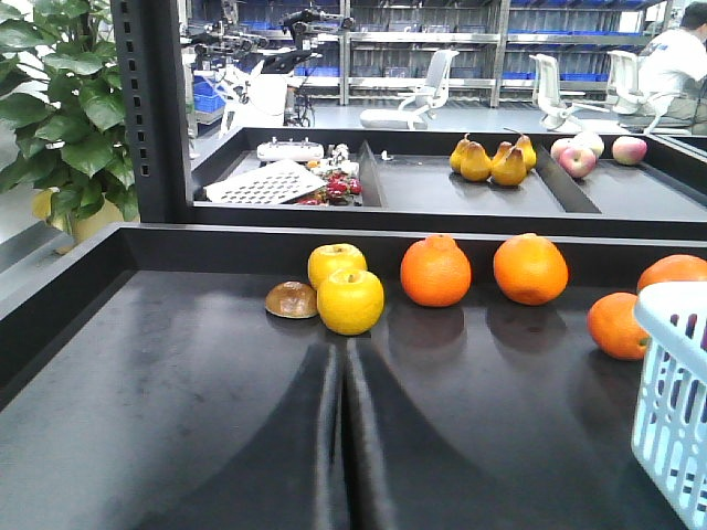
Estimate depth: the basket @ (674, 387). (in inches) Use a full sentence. From where the picture was taken, the basket @ (674, 387) is about 16.7in away.
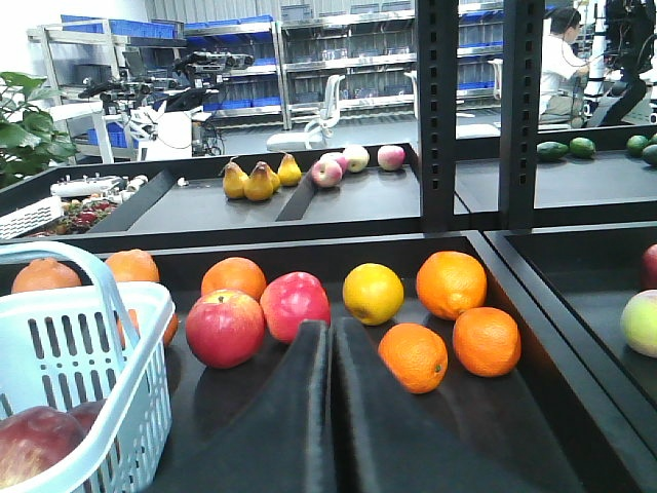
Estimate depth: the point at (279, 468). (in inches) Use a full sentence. From where the picture was taken, the point at (279, 468) is about 2.5in away.
